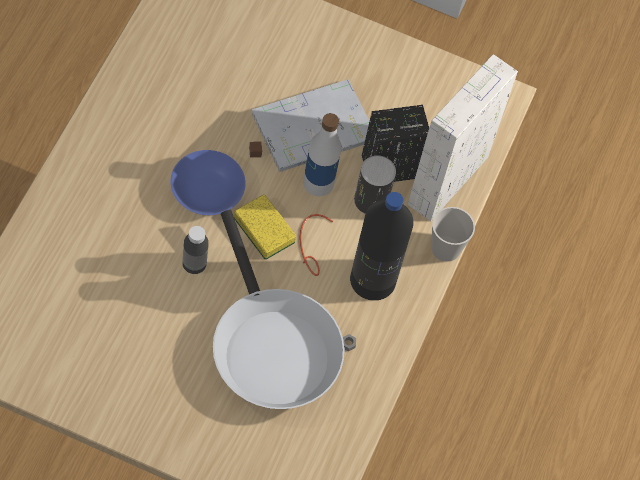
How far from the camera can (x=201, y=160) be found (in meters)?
3.635

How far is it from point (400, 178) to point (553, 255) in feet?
3.512

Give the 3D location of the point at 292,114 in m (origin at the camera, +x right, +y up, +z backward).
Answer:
(-0.054, 0.246, -3.711)

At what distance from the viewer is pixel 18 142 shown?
464.6cm

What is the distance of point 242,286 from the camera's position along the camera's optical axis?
3539mm

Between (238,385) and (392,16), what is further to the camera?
(392,16)

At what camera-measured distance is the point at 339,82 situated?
375.7 cm

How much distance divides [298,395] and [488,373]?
3.686ft

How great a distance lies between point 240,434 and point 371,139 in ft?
2.039

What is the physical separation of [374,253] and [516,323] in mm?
1223

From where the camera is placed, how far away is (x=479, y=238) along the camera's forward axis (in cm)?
464.6

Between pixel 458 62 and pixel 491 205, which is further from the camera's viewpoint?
pixel 491 205

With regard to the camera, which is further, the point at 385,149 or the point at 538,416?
the point at 538,416

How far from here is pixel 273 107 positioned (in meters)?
3.715

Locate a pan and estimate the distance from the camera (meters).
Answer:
(275, 341), 3.488 meters

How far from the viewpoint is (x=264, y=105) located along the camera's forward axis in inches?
146.90

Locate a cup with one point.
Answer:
(451, 232)

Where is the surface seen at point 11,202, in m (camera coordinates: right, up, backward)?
(-0.744, 0.090, -4.566)

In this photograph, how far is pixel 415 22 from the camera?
4.931 metres
